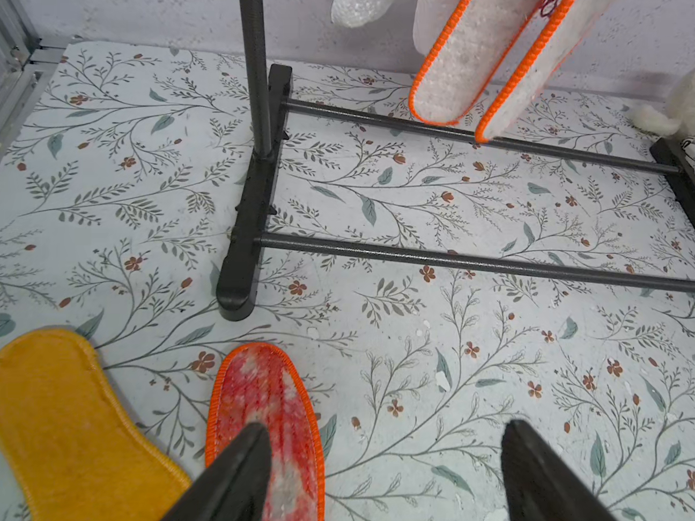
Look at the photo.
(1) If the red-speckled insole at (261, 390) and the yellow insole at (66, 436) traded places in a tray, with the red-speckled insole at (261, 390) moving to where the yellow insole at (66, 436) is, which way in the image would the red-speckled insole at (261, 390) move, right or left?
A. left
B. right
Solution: A
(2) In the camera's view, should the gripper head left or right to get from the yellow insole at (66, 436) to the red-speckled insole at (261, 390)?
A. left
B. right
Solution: B
